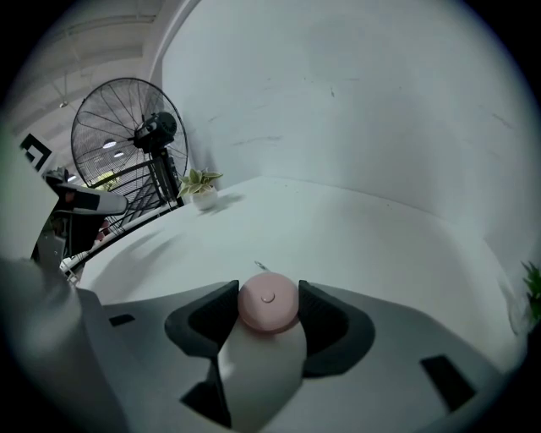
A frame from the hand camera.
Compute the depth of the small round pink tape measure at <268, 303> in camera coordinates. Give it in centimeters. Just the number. 9
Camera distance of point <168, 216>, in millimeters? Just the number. 258
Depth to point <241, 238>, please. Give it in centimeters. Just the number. 18
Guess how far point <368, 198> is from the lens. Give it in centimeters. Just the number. 27
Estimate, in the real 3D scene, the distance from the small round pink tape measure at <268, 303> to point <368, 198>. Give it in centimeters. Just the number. 33
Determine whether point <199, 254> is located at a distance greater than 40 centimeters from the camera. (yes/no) No
